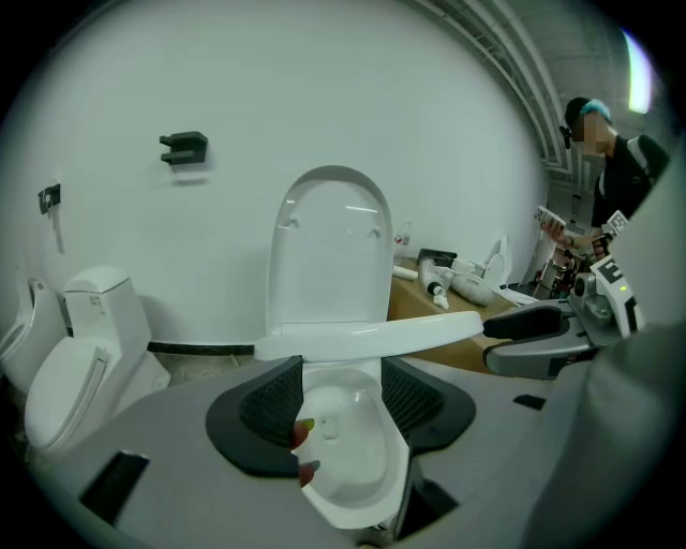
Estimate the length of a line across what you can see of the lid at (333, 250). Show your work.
Actual size ≈ 36.0 cm
Opposite edges: (271, 250), (391, 250)
Size in the image = 391 - 271 = 120 px
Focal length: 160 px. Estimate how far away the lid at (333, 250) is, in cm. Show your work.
Distance from the camera = focal length · actual size / size in the image = 160 · 36.0 / 120 = 48.0 cm
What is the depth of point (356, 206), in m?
0.466
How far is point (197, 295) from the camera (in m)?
0.615
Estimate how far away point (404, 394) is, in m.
0.065
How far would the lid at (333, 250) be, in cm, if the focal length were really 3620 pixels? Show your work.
Distance from the camera = focal length · actual size / size in the image = 3620 · 36.0 / 120 = 1086.0 cm
